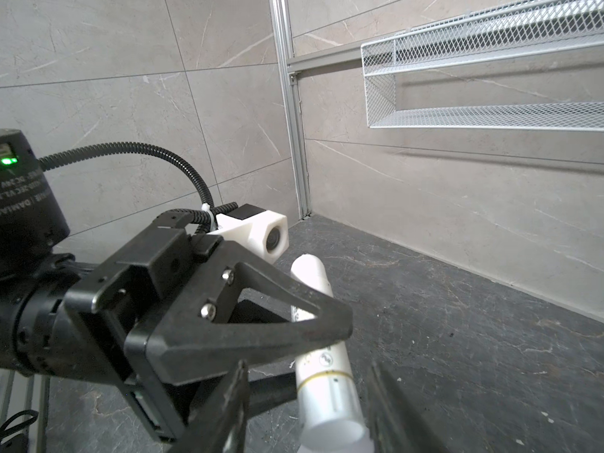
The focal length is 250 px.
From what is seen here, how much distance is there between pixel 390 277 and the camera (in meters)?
0.548

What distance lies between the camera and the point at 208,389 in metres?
0.126

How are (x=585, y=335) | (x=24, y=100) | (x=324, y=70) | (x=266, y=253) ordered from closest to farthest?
(x=266, y=253) → (x=585, y=335) → (x=24, y=100) → (x=324, y=70)

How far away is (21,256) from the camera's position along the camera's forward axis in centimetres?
12.5

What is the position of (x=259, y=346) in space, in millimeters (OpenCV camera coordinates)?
(-17, 45, 102)

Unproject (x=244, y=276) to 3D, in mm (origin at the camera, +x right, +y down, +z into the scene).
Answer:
(-31, 25, 138)

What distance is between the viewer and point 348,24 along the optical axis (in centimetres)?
57.3

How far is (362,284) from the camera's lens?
0.544m

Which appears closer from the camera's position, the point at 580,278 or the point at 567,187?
the point at 567,187

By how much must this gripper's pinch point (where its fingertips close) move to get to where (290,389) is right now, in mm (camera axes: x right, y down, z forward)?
(-7, 24, 30)

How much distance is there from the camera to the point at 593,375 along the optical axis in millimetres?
332

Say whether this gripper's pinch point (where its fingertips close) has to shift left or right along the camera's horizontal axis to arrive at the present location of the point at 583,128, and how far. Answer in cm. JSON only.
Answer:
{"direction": "right", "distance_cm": 31.8}

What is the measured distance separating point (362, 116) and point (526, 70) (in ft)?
1.034

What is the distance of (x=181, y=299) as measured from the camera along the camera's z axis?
0.110 metres

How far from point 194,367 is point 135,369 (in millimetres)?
23

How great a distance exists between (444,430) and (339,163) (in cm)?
60.1

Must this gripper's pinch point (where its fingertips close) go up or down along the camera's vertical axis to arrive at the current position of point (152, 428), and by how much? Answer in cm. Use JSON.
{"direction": "down", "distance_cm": 4.0}

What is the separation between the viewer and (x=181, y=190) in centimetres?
64.7

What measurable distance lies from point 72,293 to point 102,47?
1.991ft

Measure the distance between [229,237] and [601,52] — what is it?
52.1 cm

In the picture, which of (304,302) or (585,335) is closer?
(304,302)

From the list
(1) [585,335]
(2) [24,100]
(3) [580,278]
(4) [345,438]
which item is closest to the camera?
(4) [345,438]

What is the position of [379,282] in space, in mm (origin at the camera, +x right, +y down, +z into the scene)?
(165, 113, 539)

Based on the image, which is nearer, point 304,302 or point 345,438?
point 345,438

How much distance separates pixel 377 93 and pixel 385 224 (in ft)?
1.068

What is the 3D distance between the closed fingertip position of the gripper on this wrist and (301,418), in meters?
0.017

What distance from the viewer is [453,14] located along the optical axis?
42.5 centimetres
